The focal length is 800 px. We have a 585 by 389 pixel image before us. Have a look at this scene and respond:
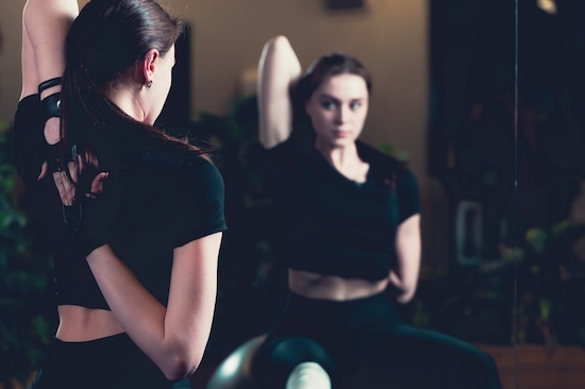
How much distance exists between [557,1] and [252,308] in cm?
141

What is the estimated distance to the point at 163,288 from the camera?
173cm

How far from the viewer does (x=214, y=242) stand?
68.5 inches

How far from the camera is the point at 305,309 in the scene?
2444mm

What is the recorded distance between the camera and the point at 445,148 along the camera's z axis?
2.56 metres

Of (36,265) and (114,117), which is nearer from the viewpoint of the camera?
(114,117)

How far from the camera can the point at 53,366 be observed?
1.71 meters

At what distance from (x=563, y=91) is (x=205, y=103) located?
3.89 ft

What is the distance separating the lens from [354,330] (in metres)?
2.42

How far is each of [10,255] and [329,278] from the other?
98 cm

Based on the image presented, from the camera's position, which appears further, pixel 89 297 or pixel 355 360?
pixel 355 360

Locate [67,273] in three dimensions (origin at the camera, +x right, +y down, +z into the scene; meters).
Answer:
(-0.51, 0.18, 1.81)

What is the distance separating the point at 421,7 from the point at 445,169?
0.51 metres

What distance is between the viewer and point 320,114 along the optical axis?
2.44 m

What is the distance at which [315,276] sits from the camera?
96.3 inches

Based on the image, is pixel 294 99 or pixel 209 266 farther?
pixel 294 99

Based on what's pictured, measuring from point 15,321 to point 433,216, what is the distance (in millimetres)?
1333

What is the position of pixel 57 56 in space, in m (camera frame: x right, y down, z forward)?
(-0.55, -0.32, 1.86)

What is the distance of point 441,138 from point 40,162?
49.7 inches

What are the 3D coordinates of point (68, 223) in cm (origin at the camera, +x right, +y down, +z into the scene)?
(-52, 7, 184)

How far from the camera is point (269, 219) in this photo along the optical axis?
8.12 feet
